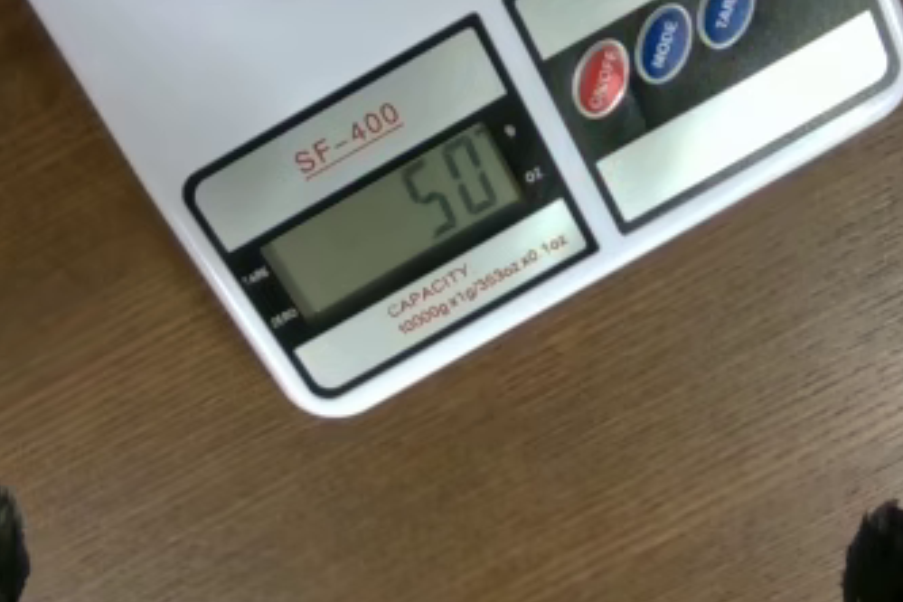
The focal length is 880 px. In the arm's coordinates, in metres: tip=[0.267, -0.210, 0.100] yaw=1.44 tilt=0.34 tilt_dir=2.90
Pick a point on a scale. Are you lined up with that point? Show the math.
Scale: pixel (668, 101)
Where the gripper would land: (430, 345)
Gap right in the image ≈ 0.048 m
Gap up in the image ≈ 0.052 m
Image right, in the arm's axes = (cos(yaw), sin(yaw)) = (cos(1.44), sin(1.44)) = (0.130, 0.991)
Image up, in the arm's axes = (-sin(yaw), cos(yaw)) = (-0.991, 0.130)
Move = gap right * image right + gap up * image up = 0.048 * (0.130, 0.991) + 0.052 * (-0.991, 0.130) = (-0.045, 0.054) m
Goal = tip + move = (0.267, -0.210) + (-0.045, 0.054) = (0.222, -0.156) m
Distance to move = sqrt((-0.045)^2 + 0.054^2) = 0.070 m
Lined up (within 0.02 m)? 0.070 >= 0.02, so no
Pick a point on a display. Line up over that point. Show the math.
Display: pixel (410, 250)
Where the gripper would land: (430, 345)
Gap right in the image ≈ -0.005 m
Gap up in the image ≈ 0.021 m
Image right, in the arm's axes = (cos(yaw), sin(yaw)) = (cos(1.44), sin(1.44)) = (0.130, 0.991)
Image up, in the arm's axes = (-sin(yaw), cos(yaw)) = (-0.991, 0.130)
Move = gap right * image right + gap up * image up = -0.005 * (0.130, 0.991) + 0.021 * (-0.991, 0.130) = (-0.021, -0.002) m
Goal = tip + move = (0.267, -0.210) + (-0.021, -0.002) = (0.246, -0.212) m
Distance to move = sqrt((-0.021)^2 + (-0.002)^2) = 0.021 m
Lined up before the move (within 0.02 m)? 0.021 >= 0.02, so no
